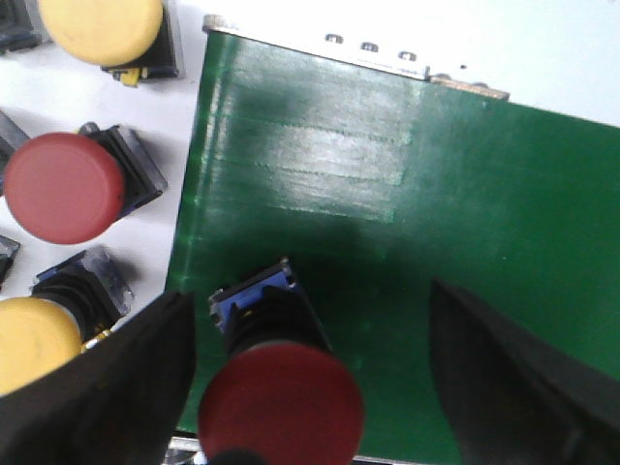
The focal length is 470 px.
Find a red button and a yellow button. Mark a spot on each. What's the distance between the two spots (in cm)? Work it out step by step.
Red button: at (63, 181), depth ≈ 16.1 cm
Yellow button: at (107, 33), depth ≈ 15.4 cm
Difference across the image ≈ 5.0 cm
Depth difference = 16.1 − 15.4 = 0.7 cm
Straight-line distance = √(difference across the image² + depth difference²) = √(5.0² + 0.7²) = 5.0 cm
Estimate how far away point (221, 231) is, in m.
0.17
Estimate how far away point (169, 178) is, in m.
0.24
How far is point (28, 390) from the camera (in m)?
0.07
